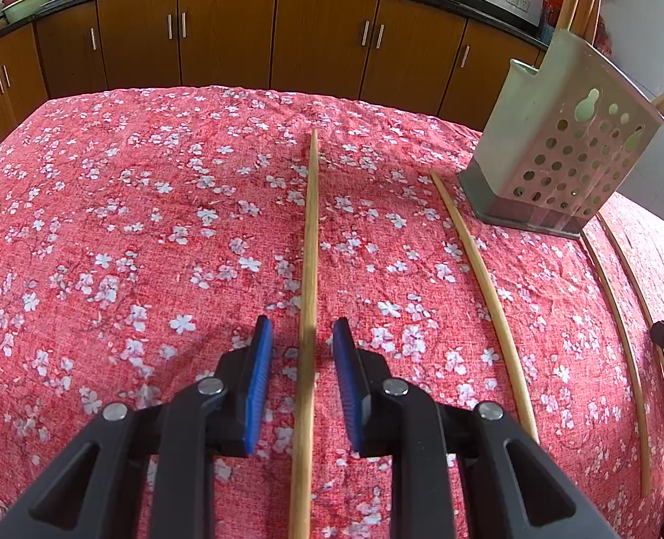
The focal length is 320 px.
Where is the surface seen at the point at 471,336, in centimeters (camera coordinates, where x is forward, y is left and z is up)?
(14.7, -7.1, -3.4)

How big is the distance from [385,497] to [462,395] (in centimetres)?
5.7

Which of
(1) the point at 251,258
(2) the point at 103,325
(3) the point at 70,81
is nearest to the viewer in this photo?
(2) the point at 103,325

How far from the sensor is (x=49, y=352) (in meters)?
0.10

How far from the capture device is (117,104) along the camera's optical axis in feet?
0.73

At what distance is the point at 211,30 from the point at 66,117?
1029 mm

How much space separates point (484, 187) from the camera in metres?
0.20

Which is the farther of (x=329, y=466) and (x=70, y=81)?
(x=70, y=81)

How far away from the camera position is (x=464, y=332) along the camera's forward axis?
14.7cm

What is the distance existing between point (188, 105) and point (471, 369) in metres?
0.29

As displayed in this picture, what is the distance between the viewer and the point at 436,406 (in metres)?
0.07

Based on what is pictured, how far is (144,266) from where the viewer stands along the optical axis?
0.14 metres

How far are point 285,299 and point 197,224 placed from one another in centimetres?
6.4

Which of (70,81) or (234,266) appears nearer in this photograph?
(234,266)

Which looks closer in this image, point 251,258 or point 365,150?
point 251,258

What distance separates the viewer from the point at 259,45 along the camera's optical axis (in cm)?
96.5

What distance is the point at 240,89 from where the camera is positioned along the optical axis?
0.26m

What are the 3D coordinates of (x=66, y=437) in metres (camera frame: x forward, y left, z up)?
(0.079, 0.103, -0.071)

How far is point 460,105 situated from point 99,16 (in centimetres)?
162.6

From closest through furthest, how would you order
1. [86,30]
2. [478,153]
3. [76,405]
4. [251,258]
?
[76,405] → [251,258] → [478,153] → [86,30]

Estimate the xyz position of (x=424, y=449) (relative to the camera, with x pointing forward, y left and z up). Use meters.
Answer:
(0.058, -0.020, -0.038)

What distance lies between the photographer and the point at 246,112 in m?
0.23

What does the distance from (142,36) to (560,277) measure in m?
1.44
